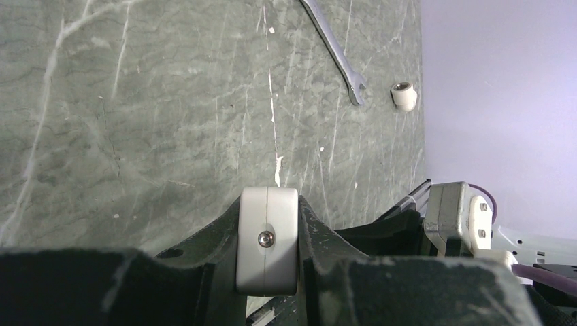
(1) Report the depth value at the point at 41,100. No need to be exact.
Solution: Estimated at 14 cm.
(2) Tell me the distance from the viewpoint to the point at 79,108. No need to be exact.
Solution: Its depth is about 16 cm.
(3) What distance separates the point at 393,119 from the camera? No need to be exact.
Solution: Around 56 cm.
